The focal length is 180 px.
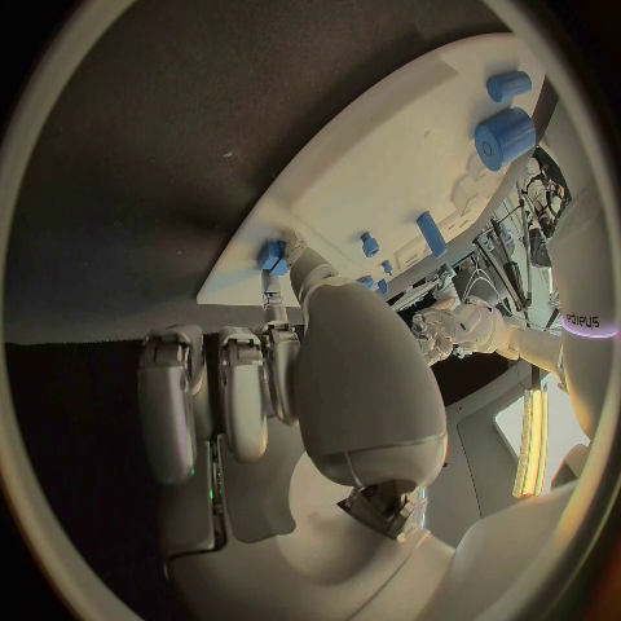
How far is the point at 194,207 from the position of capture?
0.079 metres

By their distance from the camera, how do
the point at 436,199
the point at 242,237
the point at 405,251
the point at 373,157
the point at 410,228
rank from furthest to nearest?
the point at 405,251 > the point at 410,228 > the point at 436,199 > the point at 242,237 > the point at 373,157

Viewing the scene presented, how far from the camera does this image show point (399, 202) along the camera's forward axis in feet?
0.387

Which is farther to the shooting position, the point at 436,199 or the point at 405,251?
the point at 405,251

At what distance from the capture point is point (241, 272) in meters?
0.141

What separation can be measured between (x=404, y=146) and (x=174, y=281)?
17.5 cm

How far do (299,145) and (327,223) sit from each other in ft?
0.142

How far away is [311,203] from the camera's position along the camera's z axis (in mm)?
89

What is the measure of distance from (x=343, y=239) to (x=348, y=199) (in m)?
0.038

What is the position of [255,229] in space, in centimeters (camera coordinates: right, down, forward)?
(-3.4, -4.3, 10.8)

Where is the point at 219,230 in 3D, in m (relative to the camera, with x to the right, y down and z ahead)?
(-0.058, -0.041, 0.102)

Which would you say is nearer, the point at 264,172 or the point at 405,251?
the point at 264,172

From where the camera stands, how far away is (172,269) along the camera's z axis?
105mm

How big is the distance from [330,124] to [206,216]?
3.18 inches

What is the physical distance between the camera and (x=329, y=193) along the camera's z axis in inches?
3.44

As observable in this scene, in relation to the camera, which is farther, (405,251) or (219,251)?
(405,251)

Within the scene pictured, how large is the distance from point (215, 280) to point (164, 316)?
0.072 meters

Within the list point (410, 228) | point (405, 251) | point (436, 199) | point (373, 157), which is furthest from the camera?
point (405, 251)

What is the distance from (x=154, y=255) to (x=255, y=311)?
0.486ft

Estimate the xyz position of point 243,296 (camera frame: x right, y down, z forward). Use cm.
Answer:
(-6.7, -1.1, 17.8)

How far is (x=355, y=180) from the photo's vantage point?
8.5cm

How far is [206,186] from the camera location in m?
0.074

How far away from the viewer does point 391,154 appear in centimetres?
7.6
